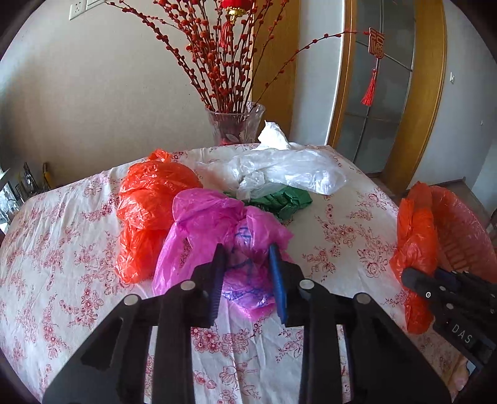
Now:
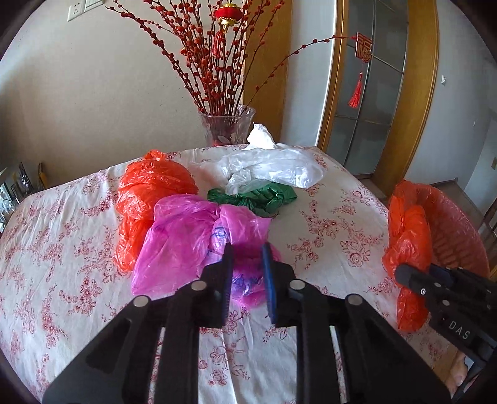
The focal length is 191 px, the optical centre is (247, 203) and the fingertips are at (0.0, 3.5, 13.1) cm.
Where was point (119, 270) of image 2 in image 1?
[121, 281]
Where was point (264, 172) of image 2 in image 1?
[279, 175]
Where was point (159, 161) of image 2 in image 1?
[164, 162]
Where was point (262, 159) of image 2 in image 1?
[277, 161]
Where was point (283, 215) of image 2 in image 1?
[298, 221]
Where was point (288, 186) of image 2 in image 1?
[304, 191]
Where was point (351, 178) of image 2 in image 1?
[367, 180]
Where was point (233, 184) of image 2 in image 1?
[244, 187]
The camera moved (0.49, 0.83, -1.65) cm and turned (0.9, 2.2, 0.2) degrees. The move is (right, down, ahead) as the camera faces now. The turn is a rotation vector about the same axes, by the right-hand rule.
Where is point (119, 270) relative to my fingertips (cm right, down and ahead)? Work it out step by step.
Match in image 1: (121, 281)
Lens distortion: too large to triangulate
Depth ~ 14.1 cm
Right of the camera ~ -12.0 cm
Down from the camera ~ 6.3 cm
From the fingertips = (right, down, depth) - fingertips = (-12.0, 6.3, 14.1) - (0.0, 3.5, 13.1) = (-12.0, 2.8, 1.0) cm
Between the fingers? no
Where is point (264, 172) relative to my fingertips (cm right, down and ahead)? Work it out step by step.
Match in image 1: (279, 175)
Lens distortion: small
Corrected for the turn = (279, 175) rotated by (-0.9, -2.2, -0.2) degrees = (271, 178)
Shift in x = 271 - 264 = 7 px, too small to triangulate
Depth ~ 17.2 cm
Right of the camera = (x - centre x) * depth / focal length = (264 - 247) * 17.2 / 191 = 1.5 cm
Down from the camera = (y - centre y) * depth / focal length = (172 - 203) * 17.2 / 191 = -2.8 cm
From the fingertips = (right, down, depth) - fingertips = (1.5, -2.8, 17.2) - (0.0, 3.5, 13.1) = (1.5, -6.3, 4.1) cm
Between the fingers? no
